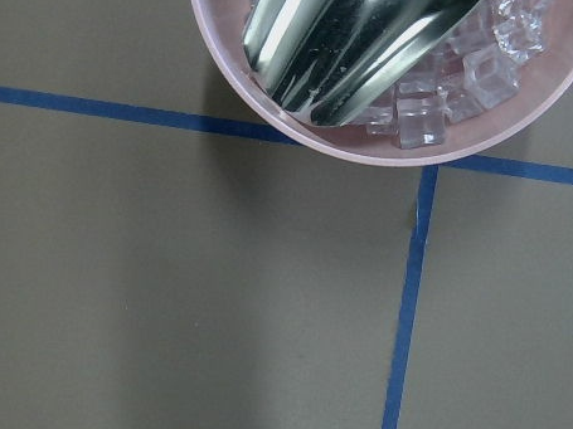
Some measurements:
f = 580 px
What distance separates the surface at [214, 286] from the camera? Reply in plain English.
The z-distance from the camera to the surface at [214, 286] is 37.7cm.
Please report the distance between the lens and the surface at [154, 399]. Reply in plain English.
The distance between the camera and the surface at [154, 399] comes out to 38.0cm.
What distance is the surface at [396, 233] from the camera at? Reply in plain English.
The surface at [396, 233] appears at a camera distance of 36.9cm.
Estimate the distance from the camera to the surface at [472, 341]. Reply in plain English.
The distance from the camera to the surface at [472, 341] is 36.6cm.
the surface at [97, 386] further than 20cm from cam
Yes
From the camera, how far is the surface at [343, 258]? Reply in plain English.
The surface at [343, 258] lies at roughly 37.1cm from the camera.
